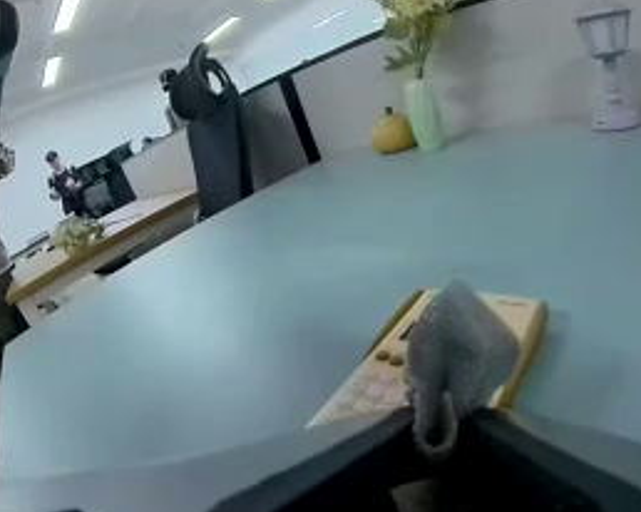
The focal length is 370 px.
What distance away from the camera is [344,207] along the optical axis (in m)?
0.496

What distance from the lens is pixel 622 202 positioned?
22.9cm

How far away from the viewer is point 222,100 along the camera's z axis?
96.6 centimetres

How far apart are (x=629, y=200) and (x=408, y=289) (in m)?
0.197

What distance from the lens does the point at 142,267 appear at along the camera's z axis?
0.633 m

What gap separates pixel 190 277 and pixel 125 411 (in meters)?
0.231

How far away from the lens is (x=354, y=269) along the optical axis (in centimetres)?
32.1

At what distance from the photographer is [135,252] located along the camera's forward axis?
51.12 inches

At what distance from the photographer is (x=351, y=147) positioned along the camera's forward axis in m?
0.927

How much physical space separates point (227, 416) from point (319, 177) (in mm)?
583

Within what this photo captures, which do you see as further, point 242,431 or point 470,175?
point 470,175

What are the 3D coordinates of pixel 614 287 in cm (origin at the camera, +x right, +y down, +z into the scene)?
(15.9, 2.1, 16.3)

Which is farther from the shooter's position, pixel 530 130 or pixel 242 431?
pixel 530 130

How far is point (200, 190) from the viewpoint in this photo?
1.239 metres

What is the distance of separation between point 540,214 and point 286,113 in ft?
2.875

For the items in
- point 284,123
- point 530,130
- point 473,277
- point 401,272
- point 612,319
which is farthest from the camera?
point 284,123

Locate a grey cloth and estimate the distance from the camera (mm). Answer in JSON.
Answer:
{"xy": [455, 344], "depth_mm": 98}

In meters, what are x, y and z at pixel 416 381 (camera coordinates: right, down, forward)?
(0.025, 0.035, 0.101)
